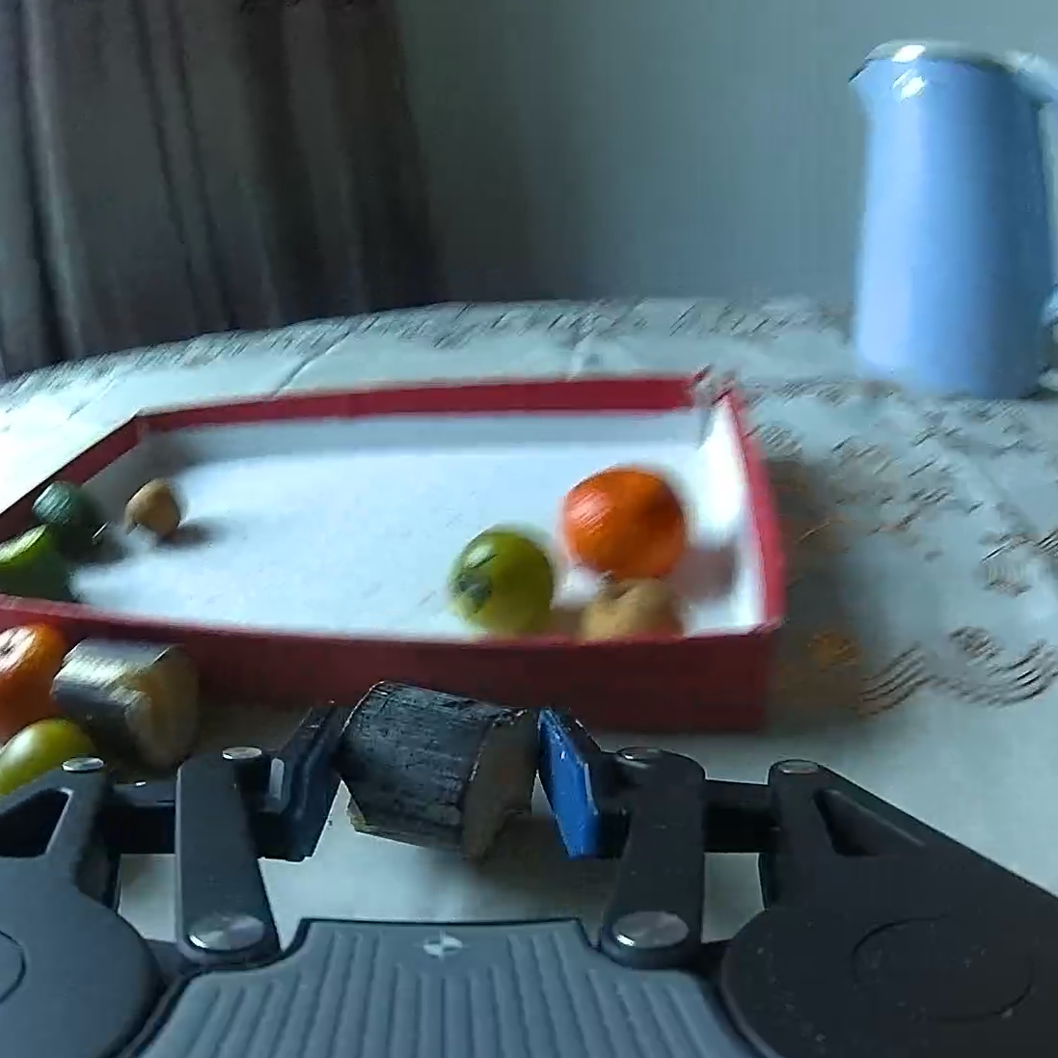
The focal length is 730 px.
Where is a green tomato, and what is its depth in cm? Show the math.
Pixel: (503, 580)
Endpoints: (448, 581), (556, 581)
Size in pixels = 556 - 448 = 108 px
Physical size ≈ 3.1 cm
Depth = focal length × physical size / size in pixels = 730 × 3.1 / 108 = 21.0 cm
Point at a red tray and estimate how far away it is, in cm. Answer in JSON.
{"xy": [447, 665], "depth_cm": 17.8}
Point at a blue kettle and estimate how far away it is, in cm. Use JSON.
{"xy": [958, 224], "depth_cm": 32.3}
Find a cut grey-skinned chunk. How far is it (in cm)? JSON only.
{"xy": [127, 699], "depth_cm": 17.9}
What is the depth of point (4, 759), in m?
0.158
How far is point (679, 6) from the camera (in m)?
0.845
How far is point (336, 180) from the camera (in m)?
1.158
